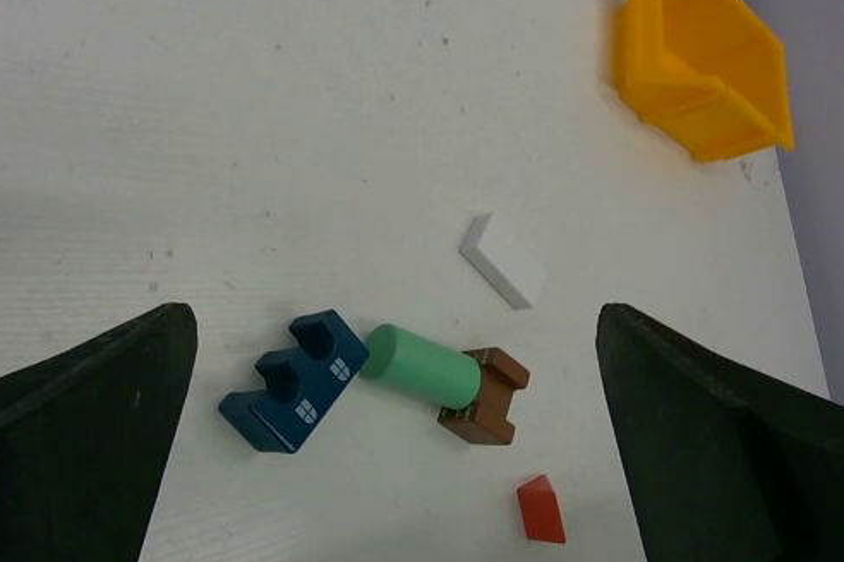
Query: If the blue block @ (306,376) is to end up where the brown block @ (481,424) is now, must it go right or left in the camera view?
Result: right
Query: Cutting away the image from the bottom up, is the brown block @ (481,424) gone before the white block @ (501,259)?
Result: yes
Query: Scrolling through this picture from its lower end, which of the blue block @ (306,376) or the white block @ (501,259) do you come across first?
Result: the blue block
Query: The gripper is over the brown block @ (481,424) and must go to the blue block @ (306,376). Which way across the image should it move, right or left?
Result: left
